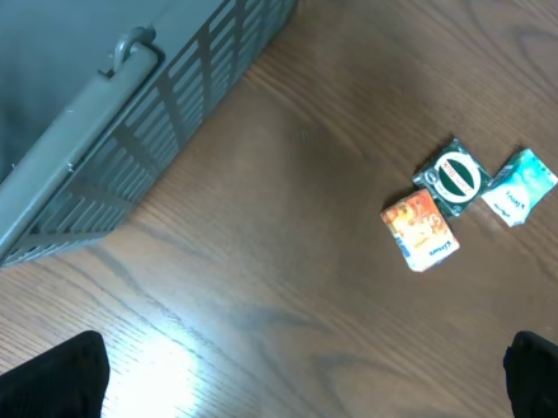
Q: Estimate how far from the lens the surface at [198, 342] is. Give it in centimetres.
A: 42 centimetres
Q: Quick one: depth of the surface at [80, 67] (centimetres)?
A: 44 centimetres
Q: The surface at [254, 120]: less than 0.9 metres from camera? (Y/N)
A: Y
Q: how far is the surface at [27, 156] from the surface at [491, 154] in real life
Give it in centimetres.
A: 46 centimetres
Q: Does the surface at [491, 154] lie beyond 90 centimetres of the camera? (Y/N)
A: N
